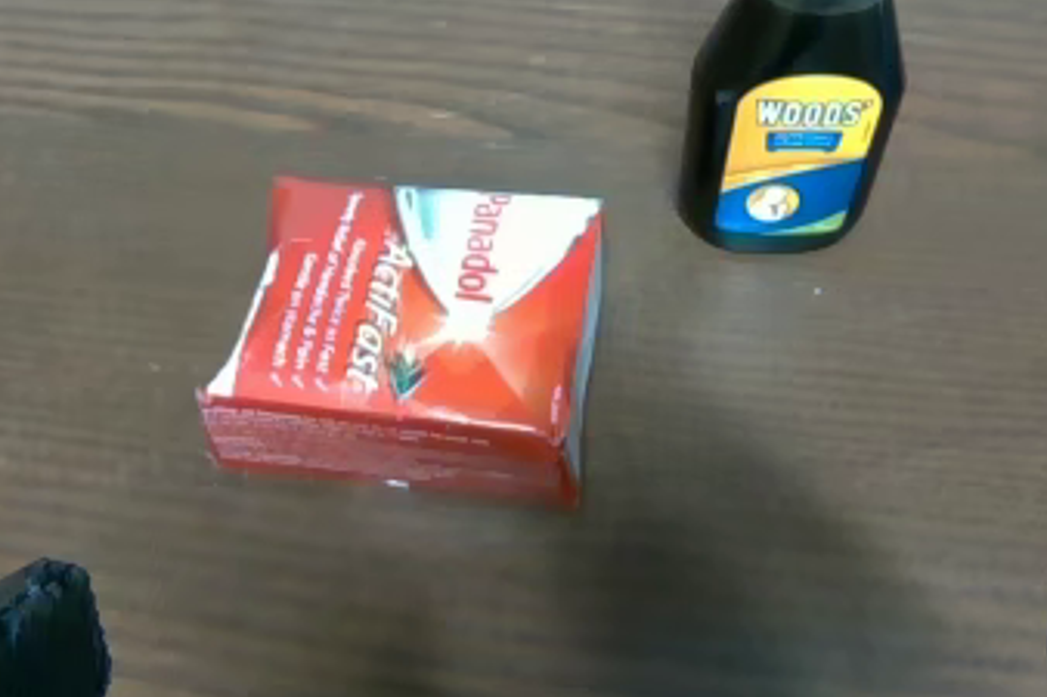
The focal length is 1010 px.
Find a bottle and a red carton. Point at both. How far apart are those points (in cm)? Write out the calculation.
Bottle: at (797, 78), depth ≈ 23.4 cm
Red carton: at (404, 373), depth ≈ 21.9 cm
Difference across the image ≈ 11.1 cm
Depth difference = 23.4 - 21.9 = 1.5 cm
Distance = sqrt(difference across the image^2 + depth difference^2) = sqrt(11.1^2 + 1.5^2) = 11.2 cm
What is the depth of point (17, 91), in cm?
33.3
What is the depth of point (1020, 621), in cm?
21.5
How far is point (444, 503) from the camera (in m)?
0.235
